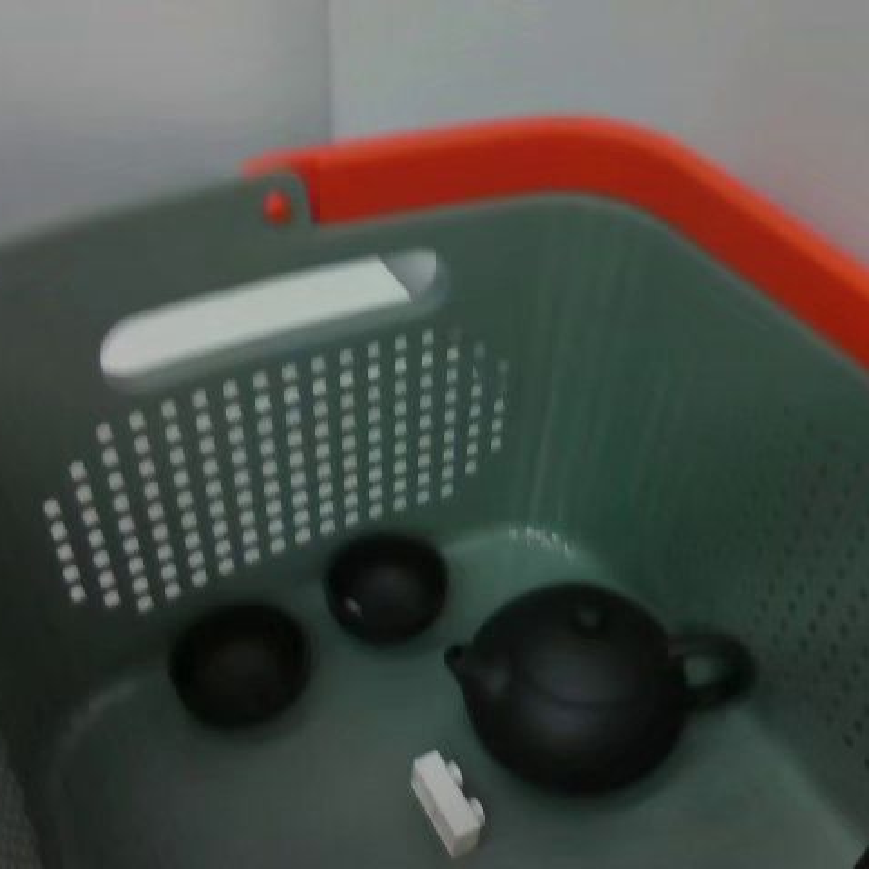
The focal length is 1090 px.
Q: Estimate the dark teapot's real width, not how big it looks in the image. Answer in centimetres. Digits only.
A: 7.7
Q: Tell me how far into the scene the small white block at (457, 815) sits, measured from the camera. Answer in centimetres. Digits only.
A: 37.9
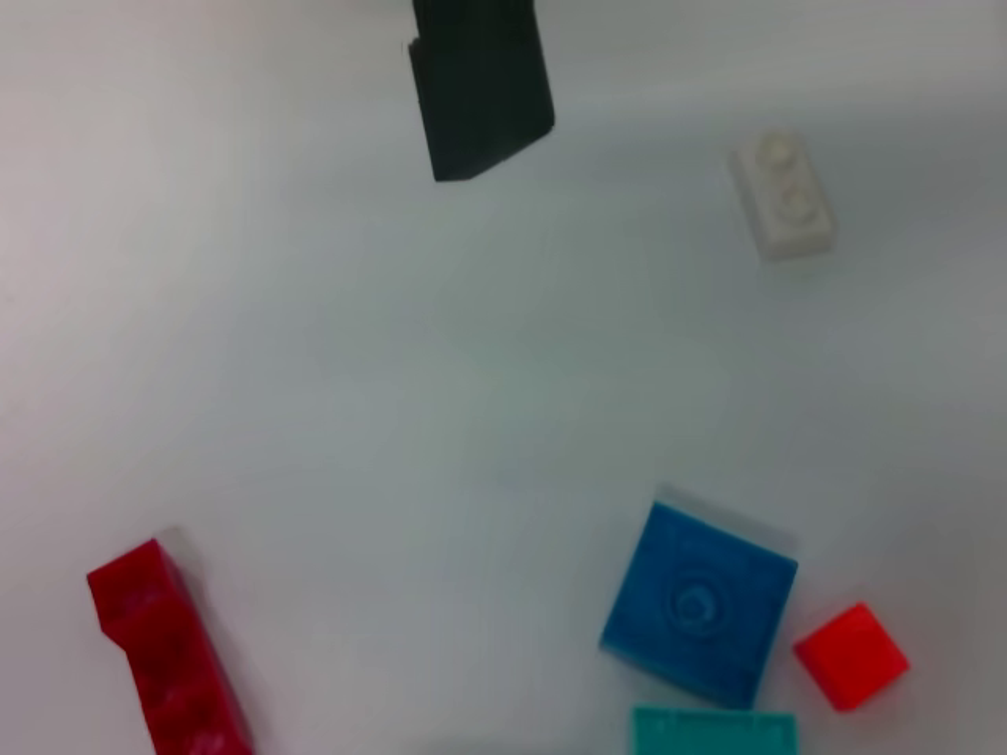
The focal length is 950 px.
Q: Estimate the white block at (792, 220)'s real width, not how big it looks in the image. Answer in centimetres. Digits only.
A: 1.9
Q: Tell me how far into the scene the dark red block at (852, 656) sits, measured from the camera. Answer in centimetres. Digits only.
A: 19.3
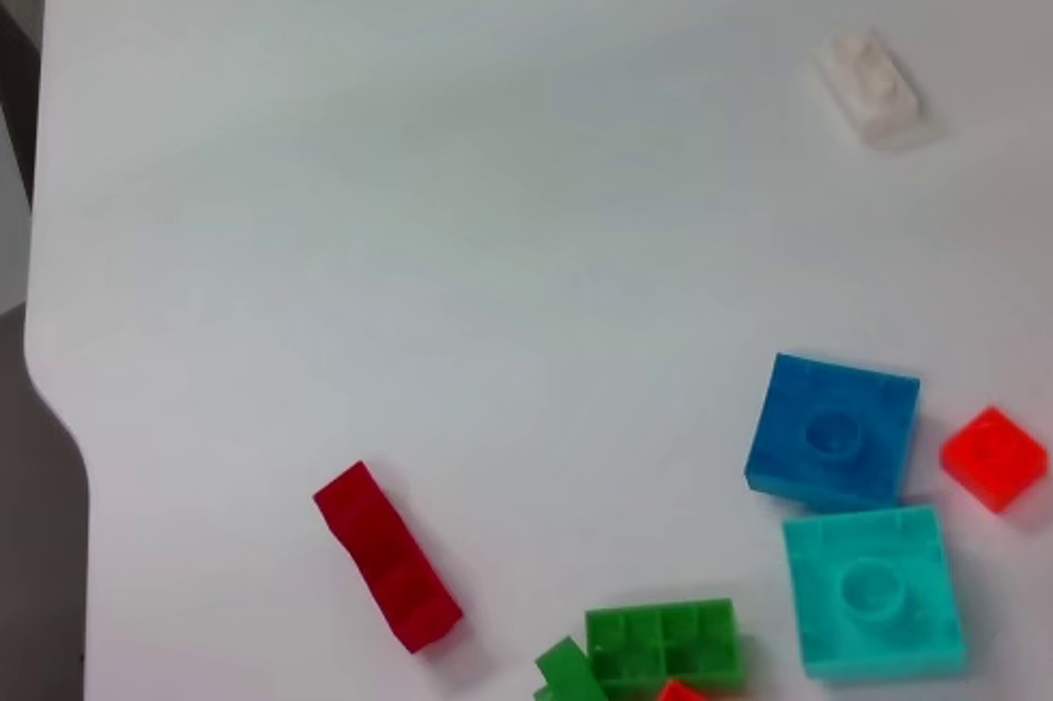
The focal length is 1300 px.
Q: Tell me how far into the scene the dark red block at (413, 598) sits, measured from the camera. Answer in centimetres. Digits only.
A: 30.4
